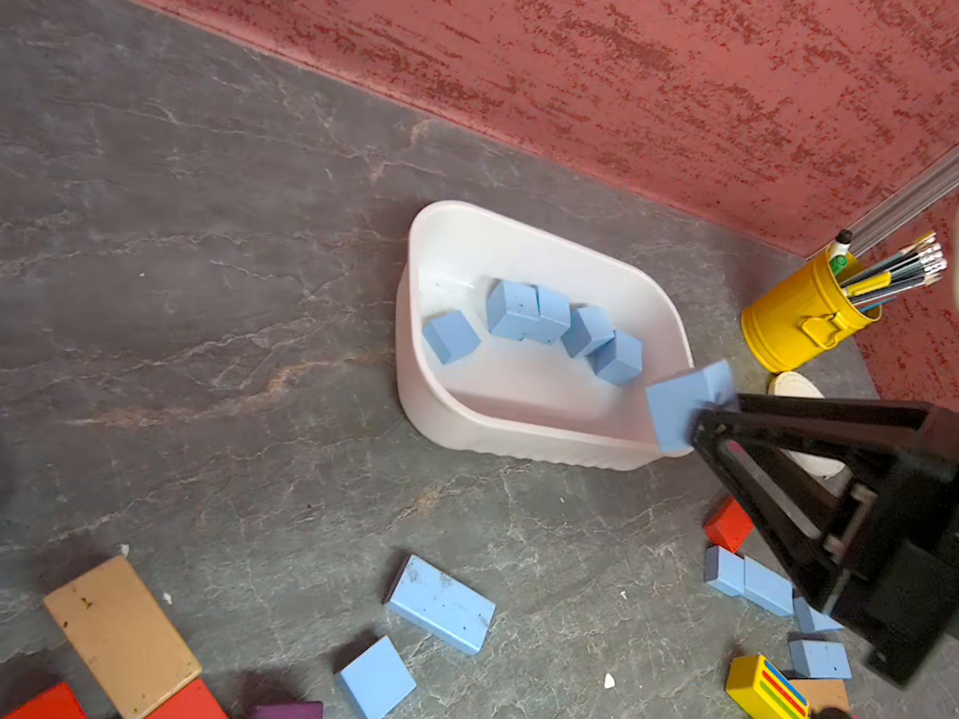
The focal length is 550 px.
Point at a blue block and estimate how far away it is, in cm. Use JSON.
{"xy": [433, 600], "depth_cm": 31.6}
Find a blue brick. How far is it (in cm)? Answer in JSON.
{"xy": [590, 333], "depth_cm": 45.5}
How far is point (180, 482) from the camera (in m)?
0.284
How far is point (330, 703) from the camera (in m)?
0.281
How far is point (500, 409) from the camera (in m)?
0.412
